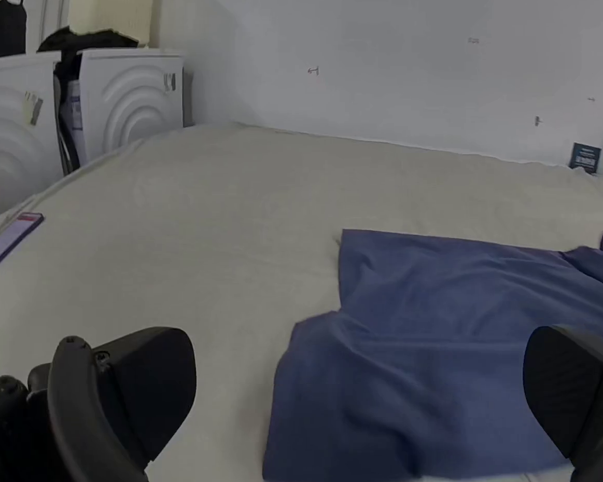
Measured from the camera, point (207,226) sits behind point (416,301) by 15 centimeters.
Of point (556,202) and point (440,135), the one in front from the camera's view is point (556,202).
The segment joining point (556,202) and point (483,41) has a length of 76 centimeters.
